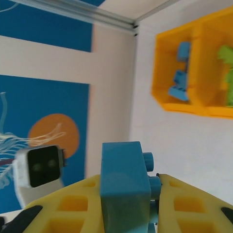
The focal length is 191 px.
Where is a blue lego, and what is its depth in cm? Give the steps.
Position in the image: (124, 177)
Opposite edges: (100, 187), (160, 187)
Apparent size = 160 - 100 = 60 px
Actual size ≈ 2.4 cm
Depth = focal length * actual size / apparent size = 191 * 2.4 / 60 = 7.6 cm
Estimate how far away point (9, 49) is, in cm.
53.5
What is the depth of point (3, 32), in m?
0.52
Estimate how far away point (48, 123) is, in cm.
60.9
